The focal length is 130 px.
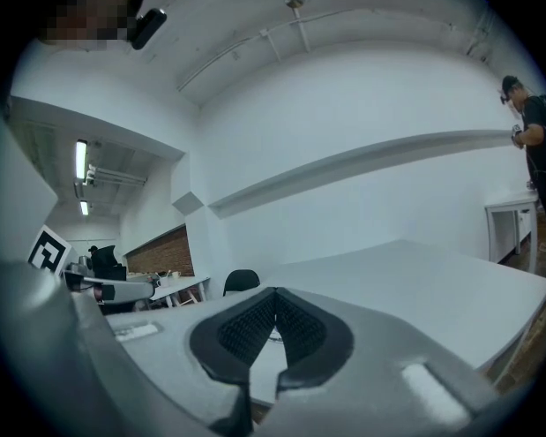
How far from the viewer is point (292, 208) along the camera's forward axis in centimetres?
109.8

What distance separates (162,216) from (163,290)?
1425 mm

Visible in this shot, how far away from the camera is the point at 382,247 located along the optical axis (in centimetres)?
73.3

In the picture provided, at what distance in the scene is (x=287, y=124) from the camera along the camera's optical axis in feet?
3.250

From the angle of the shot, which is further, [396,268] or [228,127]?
[228,127]

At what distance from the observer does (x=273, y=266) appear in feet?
3.787

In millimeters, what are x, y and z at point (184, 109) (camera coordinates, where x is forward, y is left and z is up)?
(1311, 1192, 1457)

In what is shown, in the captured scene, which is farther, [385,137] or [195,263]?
[195,263]

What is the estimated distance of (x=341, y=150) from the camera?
0.819 m

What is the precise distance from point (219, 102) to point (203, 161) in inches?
34.45

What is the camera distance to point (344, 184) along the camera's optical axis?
93.6cm

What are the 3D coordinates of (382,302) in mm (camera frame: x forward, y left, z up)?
(274, -312, -240)

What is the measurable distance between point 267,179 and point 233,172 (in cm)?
36.7

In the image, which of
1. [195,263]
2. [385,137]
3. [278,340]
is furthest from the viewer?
[195,263]

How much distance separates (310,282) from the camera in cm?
59.2

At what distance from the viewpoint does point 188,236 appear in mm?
1399

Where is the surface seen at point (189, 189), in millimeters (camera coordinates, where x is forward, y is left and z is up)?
(1184, 828, 289)

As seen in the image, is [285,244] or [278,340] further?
[285,244]

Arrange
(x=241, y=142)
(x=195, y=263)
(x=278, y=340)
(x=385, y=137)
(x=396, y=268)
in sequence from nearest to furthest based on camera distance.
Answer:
(x=278, y=340) → (x=396, y=268) → (x=385, y=137) → (x=241, y=142) → (x=195, y=263)

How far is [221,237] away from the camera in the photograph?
1.361 m

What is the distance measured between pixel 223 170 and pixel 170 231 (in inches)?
56.21

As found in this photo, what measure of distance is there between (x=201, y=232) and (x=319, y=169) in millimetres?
1285

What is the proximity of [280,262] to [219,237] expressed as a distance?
689 millimetres
